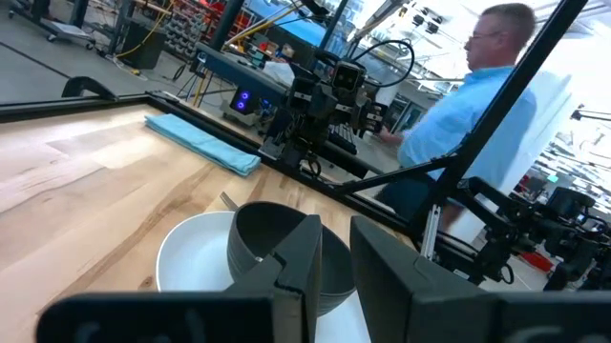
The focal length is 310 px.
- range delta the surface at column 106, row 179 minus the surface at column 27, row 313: 13.9 cm
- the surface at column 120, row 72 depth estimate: 280.0 cm
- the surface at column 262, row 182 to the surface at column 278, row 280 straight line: 44.8 cm
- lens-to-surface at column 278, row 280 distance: 6.2 cm
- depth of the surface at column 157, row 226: 30.8 cm
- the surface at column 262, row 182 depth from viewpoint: 50.5 cm
